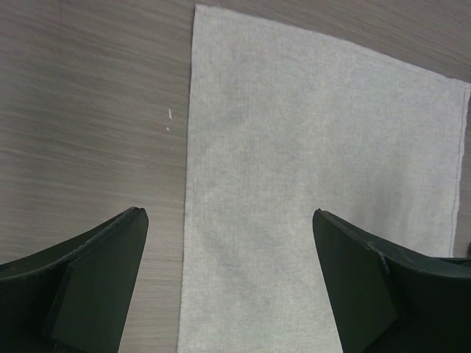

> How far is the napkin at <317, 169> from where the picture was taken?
410 millimetres
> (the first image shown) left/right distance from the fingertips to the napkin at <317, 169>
Right by 120 millimetres
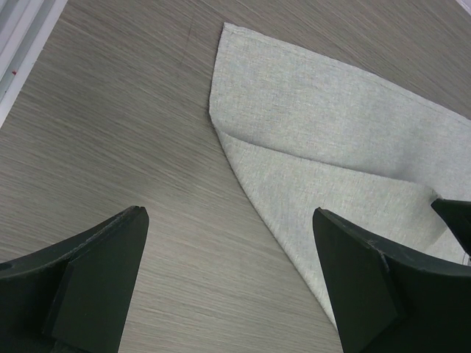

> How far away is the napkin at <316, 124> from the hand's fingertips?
271 millimetres
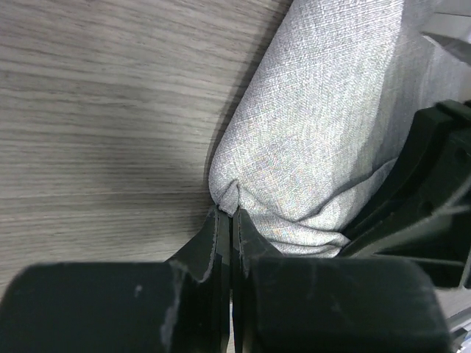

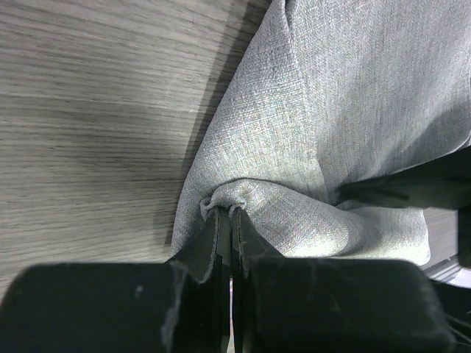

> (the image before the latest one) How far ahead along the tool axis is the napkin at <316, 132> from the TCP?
40 millimetres
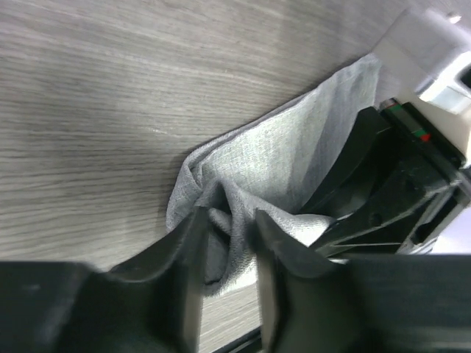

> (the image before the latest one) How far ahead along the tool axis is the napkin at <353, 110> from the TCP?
64 millimetres
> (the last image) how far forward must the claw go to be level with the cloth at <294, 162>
67 millimetres
